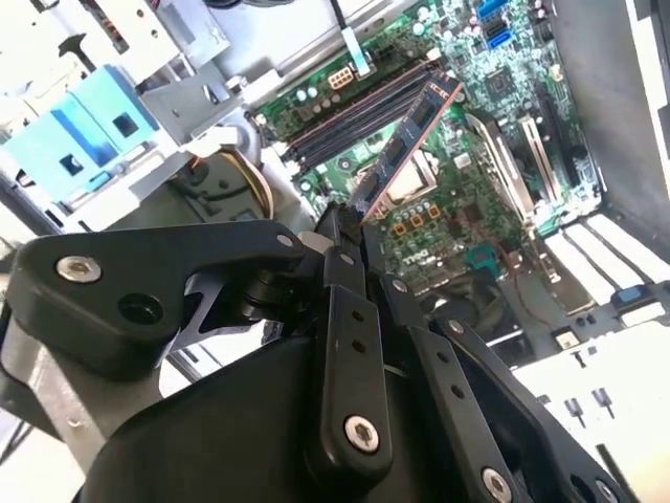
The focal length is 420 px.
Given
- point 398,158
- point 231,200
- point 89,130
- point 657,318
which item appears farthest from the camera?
point 231,200

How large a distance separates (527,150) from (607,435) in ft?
1.478

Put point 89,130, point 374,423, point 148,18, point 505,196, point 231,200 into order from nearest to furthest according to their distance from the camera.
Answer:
point 374,423 < point 148,18 < point 89,130 < point 505,196 < point 231,200

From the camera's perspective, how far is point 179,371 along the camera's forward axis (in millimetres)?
304

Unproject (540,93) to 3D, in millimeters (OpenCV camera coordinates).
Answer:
(174, -132, 345)

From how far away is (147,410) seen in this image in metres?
0.060

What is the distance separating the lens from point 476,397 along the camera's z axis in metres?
0.100

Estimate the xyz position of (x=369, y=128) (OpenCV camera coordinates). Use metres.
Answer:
(0.031, -0.106, 0.360)

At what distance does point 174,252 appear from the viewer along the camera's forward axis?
85 mm

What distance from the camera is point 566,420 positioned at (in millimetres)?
543

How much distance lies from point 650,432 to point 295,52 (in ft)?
2.172

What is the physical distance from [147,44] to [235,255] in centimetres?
17.1

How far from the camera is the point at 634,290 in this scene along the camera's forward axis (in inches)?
11.54

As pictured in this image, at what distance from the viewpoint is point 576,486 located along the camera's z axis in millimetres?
78

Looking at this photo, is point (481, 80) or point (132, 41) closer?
point (132, 41)

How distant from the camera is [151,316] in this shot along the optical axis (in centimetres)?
7.1

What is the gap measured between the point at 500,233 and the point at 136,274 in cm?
39.4

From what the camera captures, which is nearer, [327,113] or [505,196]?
[505,196]

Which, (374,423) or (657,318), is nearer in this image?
(374,423)

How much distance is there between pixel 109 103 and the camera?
214 millimetres

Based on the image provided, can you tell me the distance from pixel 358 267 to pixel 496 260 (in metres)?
0.321

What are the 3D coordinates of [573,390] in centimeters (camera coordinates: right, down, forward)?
(30.4, 17.8, 52.1)

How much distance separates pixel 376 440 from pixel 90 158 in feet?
0.763
